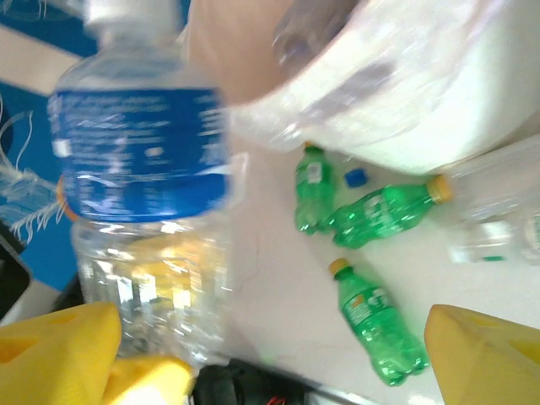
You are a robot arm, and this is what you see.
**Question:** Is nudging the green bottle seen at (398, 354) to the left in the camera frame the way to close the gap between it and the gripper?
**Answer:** yes

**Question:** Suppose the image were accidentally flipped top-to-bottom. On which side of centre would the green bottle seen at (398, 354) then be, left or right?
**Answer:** right

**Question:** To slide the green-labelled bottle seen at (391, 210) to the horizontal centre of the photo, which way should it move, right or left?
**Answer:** left

